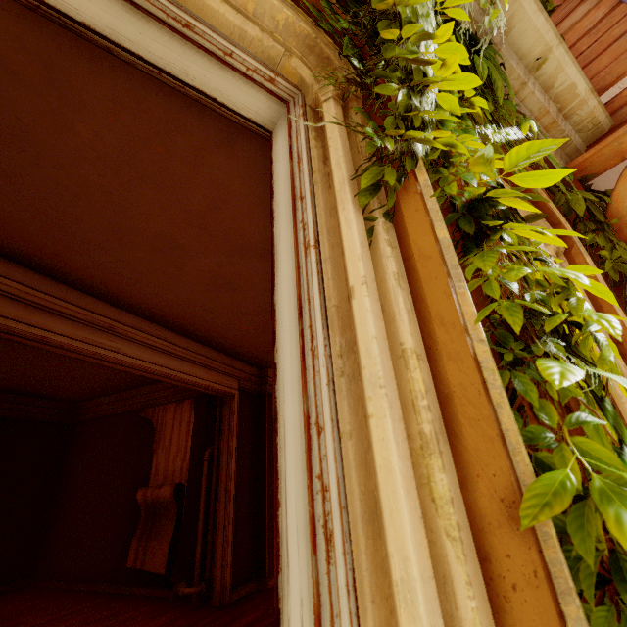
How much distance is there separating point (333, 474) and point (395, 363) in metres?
0.32

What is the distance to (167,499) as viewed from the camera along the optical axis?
19.0 ft

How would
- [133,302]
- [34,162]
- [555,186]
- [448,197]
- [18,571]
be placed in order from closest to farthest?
[448,197], [34,162], [555,186], [133,302], [18,571]

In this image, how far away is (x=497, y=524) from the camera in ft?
2.10

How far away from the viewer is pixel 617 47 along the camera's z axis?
3.12 m

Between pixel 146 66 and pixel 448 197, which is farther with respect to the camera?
pixel 146 66

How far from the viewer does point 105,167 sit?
2.47 m

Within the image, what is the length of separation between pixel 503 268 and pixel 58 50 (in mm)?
2620

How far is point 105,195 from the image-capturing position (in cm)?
271

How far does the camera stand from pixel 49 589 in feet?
20.7

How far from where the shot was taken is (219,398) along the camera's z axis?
20.8 ft

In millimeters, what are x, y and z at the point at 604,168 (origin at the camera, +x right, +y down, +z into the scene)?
(2824, -1400, 3037)

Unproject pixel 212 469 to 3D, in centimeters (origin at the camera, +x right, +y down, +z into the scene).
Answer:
(-191, 295, 591)

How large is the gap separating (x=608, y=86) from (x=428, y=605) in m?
4.67

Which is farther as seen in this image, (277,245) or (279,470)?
(277,245)

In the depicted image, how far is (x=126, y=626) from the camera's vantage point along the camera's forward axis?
422cm

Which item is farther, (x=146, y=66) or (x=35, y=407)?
(x=35, y=407)

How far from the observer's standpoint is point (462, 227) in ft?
3.45

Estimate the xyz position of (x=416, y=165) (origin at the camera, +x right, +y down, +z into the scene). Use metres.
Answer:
(0.38, -0.55, 1.16)

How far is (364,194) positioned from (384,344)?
0.54m

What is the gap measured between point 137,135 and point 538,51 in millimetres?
3088

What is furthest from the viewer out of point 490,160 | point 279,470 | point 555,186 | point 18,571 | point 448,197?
point 18,571

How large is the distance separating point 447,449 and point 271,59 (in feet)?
5.59
